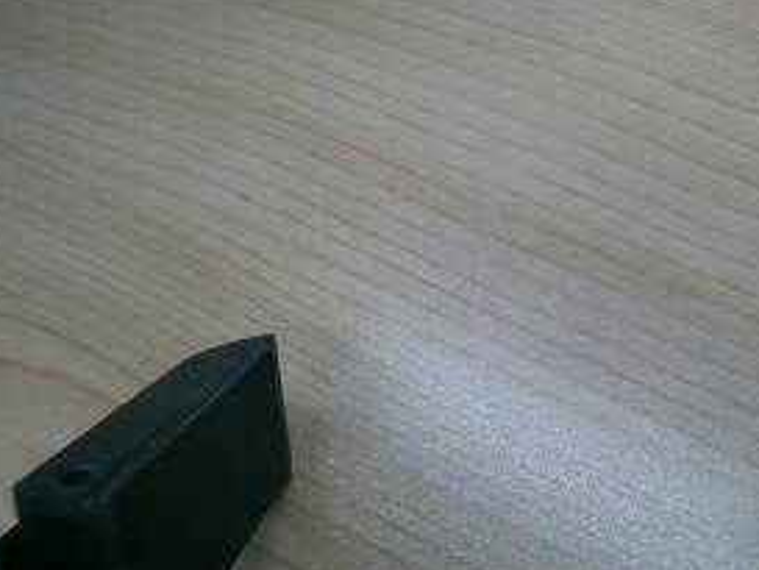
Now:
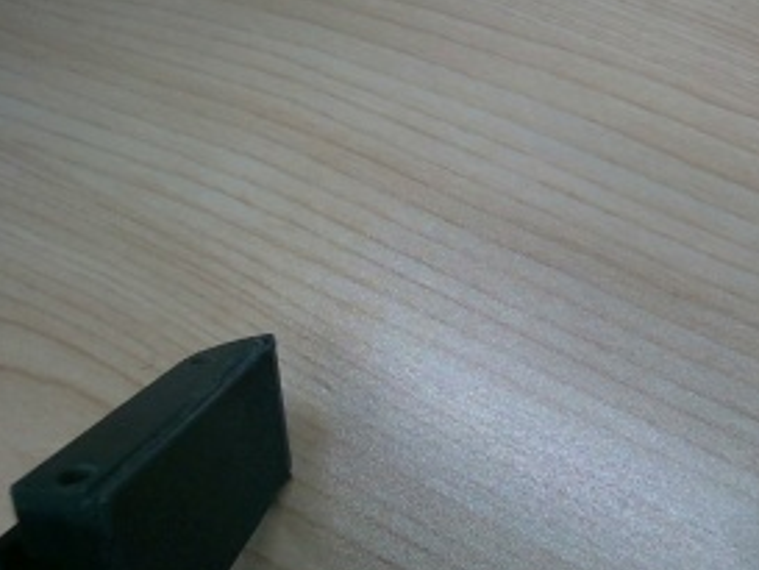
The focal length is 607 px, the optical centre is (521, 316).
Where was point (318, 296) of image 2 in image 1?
[316, 289]
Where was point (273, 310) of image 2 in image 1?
[272, 303]
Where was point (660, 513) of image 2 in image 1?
[655, 502]
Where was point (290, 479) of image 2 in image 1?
[291, 477]
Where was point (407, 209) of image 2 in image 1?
[404, 204]
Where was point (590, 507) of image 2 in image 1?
[586, 497]
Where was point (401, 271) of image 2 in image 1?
[399, 264]
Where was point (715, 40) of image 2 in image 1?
[711, 35]
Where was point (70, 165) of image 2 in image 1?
[70, 161]
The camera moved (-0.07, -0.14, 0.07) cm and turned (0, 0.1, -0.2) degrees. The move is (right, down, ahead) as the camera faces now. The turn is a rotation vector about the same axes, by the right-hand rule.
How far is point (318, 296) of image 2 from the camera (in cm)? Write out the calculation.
Same point in image 1: (316, 289)
Lens distortion: small
Without the rotation = (316, 289) rotated by (0, -0.1, 0.2) degrees = (315, 288)
Shift in y = 288 - 296 = -8 px, too small to triangulate
Estimated depth ≈ 11.4 cm
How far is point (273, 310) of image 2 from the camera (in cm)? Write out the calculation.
Same point in image 1: (272, 303)
Lens distortion: small
Without the rotation = (272, 303) rotated by (0, -0.1, 0.2) degrees = (271, 302)
Shift in y = 302 - 310 = -8 px, too small to triangulate
Estimated depth ≈ 11.3 cm
